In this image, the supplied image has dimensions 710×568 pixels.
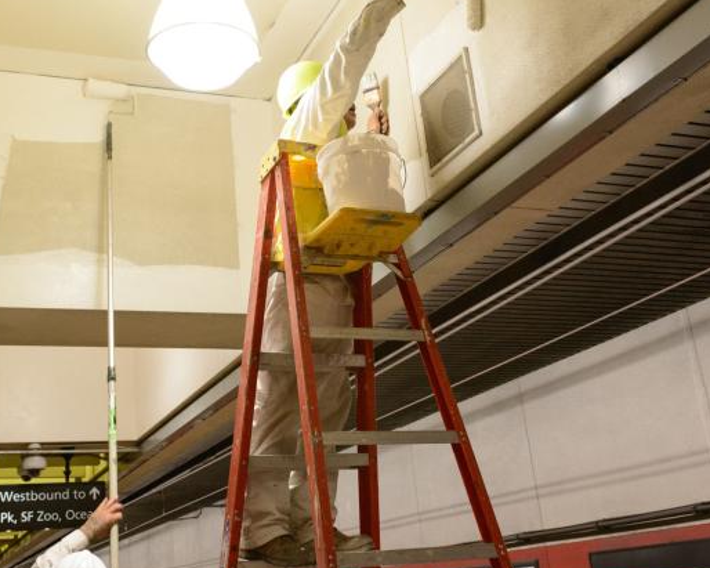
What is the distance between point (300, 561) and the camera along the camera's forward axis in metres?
2.88

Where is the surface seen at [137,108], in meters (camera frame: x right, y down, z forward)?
(-1.09, -0.88, 4.76)

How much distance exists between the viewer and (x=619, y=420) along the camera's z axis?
4557 millimetres

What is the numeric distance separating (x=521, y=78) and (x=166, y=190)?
2.24m

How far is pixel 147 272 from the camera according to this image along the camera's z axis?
4.50 metres

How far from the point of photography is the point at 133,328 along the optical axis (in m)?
4.63

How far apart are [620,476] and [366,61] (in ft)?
8.23

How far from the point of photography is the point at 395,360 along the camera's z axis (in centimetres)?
477

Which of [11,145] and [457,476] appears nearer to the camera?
[11,145]

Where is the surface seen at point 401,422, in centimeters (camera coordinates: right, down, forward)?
(31, 93, 670)

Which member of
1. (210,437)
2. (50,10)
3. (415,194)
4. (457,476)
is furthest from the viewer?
(210,437)

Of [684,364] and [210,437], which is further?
[210,437]

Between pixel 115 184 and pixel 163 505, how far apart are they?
6485 millimetres

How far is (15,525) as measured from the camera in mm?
5930

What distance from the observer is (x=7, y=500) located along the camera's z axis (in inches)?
239

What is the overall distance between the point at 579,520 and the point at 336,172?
2.68m

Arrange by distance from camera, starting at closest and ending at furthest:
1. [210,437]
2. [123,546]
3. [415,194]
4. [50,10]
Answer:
[415,194] → [50,10] → [210,437] → [123,546]

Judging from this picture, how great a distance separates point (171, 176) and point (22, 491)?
2.62 metres

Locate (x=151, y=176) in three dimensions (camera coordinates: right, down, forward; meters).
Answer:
(-1.00, -0.53, 4.68)

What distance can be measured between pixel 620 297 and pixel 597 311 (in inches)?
7.1

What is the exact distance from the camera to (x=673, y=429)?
14.0ft

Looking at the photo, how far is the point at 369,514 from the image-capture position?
3.13 metres

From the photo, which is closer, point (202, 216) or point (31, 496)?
point (202, 216)
